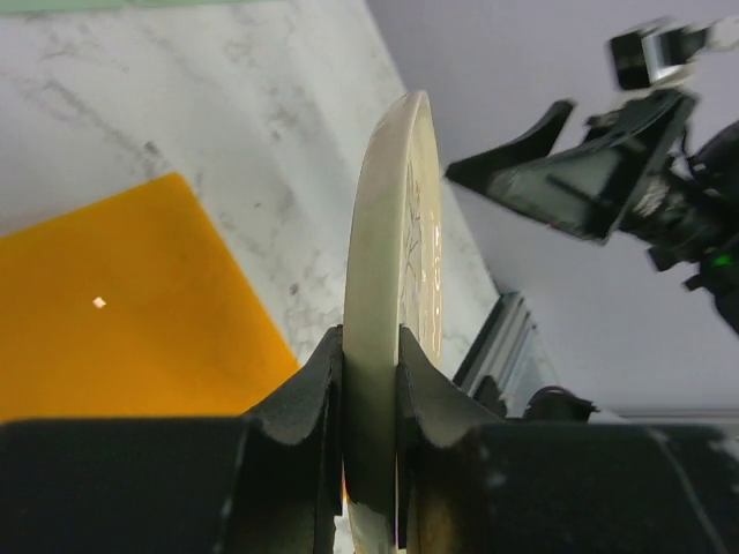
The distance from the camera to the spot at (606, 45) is 564 millimetres.
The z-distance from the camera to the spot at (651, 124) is 268 millimetres.
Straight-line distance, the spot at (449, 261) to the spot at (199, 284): 384 millimetres.
